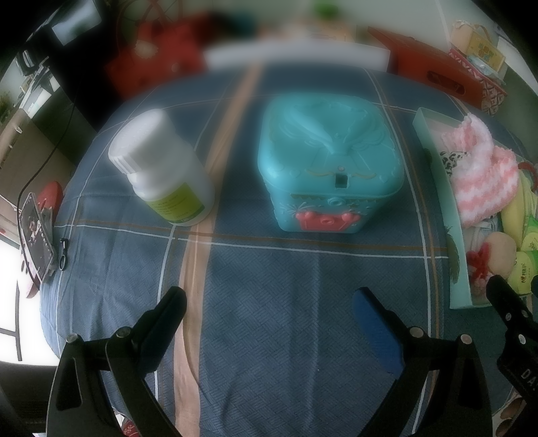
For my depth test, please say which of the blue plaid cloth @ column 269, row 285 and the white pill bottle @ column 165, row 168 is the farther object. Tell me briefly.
the blue plaid cloth
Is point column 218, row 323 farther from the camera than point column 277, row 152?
yes
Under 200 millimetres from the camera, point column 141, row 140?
yes
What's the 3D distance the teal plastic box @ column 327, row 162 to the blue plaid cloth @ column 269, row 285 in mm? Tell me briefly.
approx 101 millimetres
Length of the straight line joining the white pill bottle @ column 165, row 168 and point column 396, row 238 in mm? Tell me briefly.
roughly 188 millimetres
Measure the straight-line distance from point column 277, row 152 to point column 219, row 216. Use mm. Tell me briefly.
About 103 millimetres, straight-line.
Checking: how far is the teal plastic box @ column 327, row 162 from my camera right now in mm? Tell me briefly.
Close to 91 millimetres.
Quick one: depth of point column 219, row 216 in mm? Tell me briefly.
184 millimetres from the camera.
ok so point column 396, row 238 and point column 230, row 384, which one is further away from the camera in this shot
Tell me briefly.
Point column 396, row 238.
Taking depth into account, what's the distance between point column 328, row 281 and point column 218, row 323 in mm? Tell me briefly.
Just about 91 millimetres.
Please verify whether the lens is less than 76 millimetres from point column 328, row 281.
no
